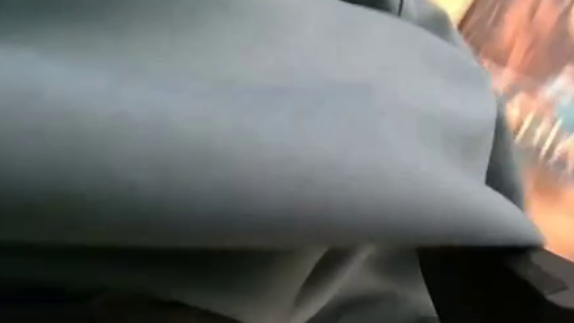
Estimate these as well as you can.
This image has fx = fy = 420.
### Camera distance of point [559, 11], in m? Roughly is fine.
Estimated at 0.36m.

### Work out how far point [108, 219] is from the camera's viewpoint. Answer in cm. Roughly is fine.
It's about 5cm away.

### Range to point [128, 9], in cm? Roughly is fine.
About 6cm from the camera.

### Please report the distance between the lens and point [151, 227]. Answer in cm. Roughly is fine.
5cm.

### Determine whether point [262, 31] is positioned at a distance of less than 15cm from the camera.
Yep

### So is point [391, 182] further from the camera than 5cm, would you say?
Yep

